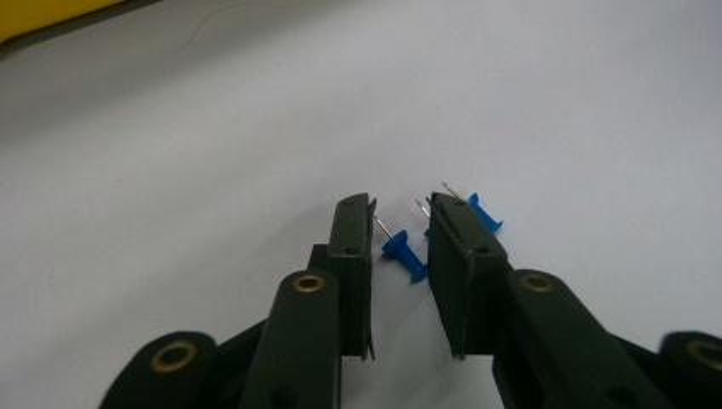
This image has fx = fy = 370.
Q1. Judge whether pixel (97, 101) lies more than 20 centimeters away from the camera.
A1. No.

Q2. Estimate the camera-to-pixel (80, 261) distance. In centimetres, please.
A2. 10.7

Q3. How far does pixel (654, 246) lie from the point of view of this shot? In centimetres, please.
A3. 11.5

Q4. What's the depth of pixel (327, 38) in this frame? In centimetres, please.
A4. 16.0

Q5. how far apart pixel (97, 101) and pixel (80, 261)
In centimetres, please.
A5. 6.6

